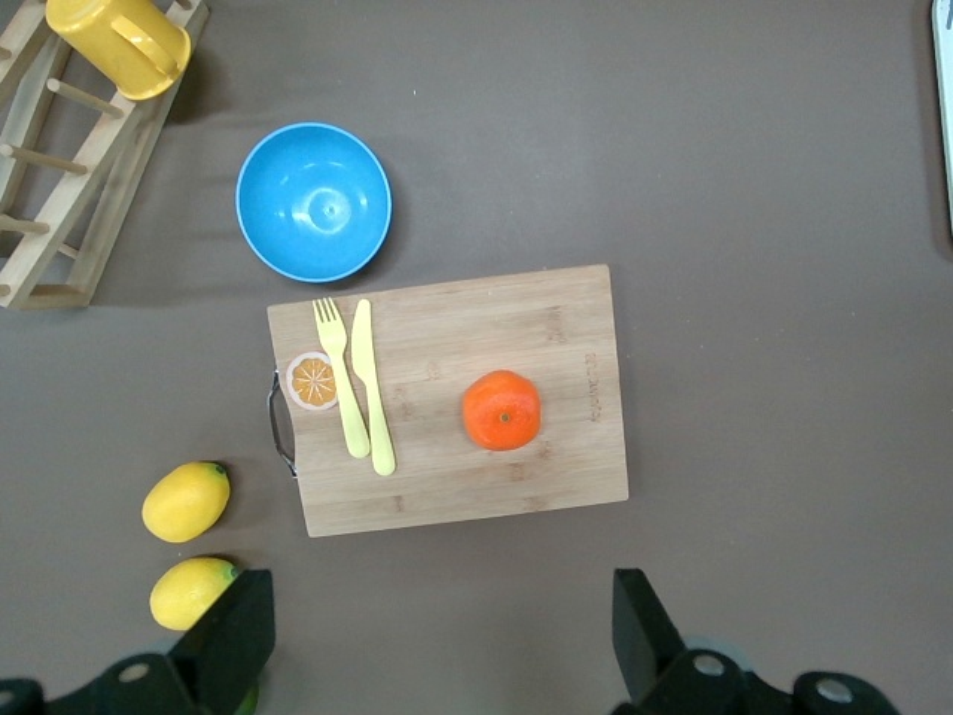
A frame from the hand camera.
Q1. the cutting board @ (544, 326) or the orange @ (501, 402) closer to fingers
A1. the orange

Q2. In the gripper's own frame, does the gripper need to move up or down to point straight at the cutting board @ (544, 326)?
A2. up

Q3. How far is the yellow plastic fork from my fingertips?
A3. 0.414m

